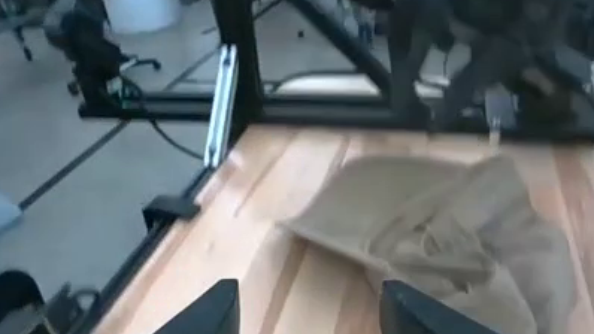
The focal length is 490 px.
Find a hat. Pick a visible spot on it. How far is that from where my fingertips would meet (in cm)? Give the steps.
Where the fingertips would meet: at (311, 295), depth ≈ 10.9 cm
Hat: at (458, 240), depth ≈ 38.0 cm
Ahead = object depth - fingertip depth = 38.0 - 10.9 = 27.1 cm
Right of the fingertips ≈ 14.2 cm
Down from the fingertips ≈ 0.4 cm
Straight-line distance = sqrt(ahead^2 + right^2 + down^2) = sqrt(27.1^2 + 14.2^2 + 0.4^2) = 30.6 cm
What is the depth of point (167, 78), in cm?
333.1
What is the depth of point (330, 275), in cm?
40.8
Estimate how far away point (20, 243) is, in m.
1.961
